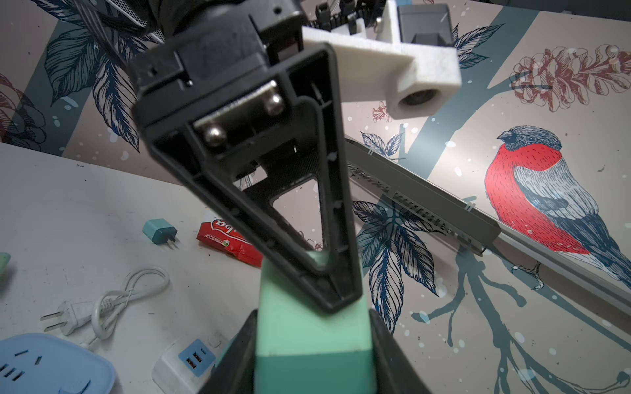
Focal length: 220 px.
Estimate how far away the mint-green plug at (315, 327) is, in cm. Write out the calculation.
Actual size: about 4.0 cm
Edges: (257, 327), (370, 327)
Size in the image = 370 - 257 = 113 px
Distance = focal length * actual size / size in the image = 220 * 4.0 / 113 = 7.8 cm
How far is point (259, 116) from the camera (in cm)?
7.5
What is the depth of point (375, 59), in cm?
11.0
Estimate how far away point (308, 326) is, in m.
0.076
